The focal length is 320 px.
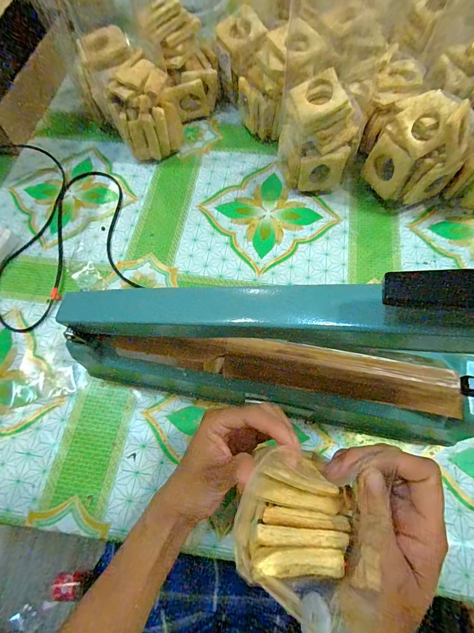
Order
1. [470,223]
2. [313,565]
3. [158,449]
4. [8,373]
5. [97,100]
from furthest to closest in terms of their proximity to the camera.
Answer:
1. [97,100]
2. [470,223]
3. [8,373]
4. [158,449]
5. [313,565]

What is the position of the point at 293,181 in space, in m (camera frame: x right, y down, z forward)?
(0.080, -0.191, 0.450)

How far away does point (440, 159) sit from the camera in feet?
1.247

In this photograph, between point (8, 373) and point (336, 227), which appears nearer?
point (8, 373)

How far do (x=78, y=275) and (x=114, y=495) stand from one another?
268 millimetres

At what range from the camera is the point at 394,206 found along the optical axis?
0.444m

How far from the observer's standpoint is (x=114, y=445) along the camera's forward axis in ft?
1.115

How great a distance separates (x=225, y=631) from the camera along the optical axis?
0.336m

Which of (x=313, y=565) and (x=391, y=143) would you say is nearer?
(x=313, y=565)

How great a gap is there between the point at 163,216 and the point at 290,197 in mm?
184

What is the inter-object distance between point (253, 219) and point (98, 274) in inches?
8.80

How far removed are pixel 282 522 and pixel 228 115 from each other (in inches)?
22.28

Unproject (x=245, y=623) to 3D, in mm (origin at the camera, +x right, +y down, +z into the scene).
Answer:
(9, 325, 337)

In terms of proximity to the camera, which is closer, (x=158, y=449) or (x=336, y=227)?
(x=158, y=449)

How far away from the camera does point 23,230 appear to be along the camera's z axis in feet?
1.470

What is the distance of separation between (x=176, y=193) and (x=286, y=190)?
0.531 feet

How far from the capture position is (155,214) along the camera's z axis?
0.456 meters

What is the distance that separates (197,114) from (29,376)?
0.454 metres

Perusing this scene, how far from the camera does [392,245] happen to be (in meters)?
0.425

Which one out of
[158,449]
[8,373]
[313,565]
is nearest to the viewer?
[313,565]

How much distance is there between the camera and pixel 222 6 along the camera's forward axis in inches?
22.16

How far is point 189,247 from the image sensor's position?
0.435 meters

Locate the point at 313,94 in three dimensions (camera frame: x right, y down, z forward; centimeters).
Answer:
(9.0, -26.2, 37.5)
